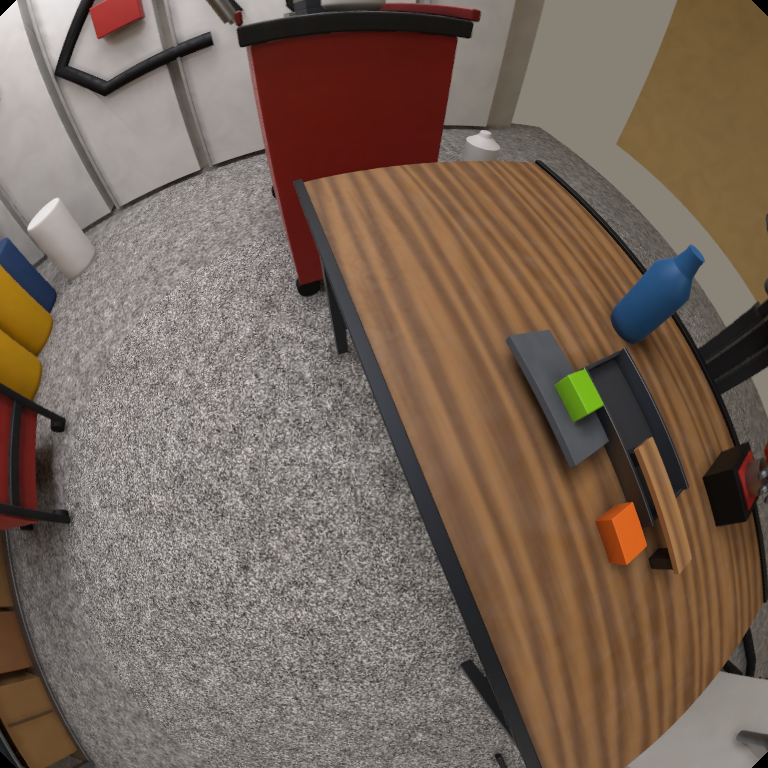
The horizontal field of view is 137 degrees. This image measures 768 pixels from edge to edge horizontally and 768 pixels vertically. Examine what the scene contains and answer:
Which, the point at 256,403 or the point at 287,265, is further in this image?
the point at 287,265

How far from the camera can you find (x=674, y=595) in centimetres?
33.0

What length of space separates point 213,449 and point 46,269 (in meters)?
3.02

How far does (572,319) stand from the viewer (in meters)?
0.55

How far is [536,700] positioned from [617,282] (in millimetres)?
877

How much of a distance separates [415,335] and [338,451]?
2.868ft

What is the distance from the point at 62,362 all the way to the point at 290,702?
2370mm

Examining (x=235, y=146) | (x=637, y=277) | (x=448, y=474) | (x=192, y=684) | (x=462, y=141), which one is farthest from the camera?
(x=462, y=141)

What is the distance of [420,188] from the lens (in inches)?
27.34

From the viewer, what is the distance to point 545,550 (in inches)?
15.15

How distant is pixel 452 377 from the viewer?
1.604 ft

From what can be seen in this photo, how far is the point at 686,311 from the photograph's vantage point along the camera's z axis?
1778 millimetres

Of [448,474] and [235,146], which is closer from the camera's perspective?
[448,474]

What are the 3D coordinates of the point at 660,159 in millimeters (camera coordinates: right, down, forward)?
(4315, -3503, 2747)

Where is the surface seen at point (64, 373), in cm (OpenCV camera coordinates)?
(-208.4, -6.8, 134.5)

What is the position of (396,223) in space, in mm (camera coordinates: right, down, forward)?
(27, -345, 630)

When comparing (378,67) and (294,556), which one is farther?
(294,556)

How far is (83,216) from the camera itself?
1.78 m

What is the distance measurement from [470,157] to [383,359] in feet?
7.25

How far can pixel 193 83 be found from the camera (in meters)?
1.37

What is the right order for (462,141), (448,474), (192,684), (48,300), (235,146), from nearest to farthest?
(448,474), (192,684), (48,300), (235,146), (462,141)

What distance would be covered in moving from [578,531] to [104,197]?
3.78m

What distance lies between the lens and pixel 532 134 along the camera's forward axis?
282.2 cm
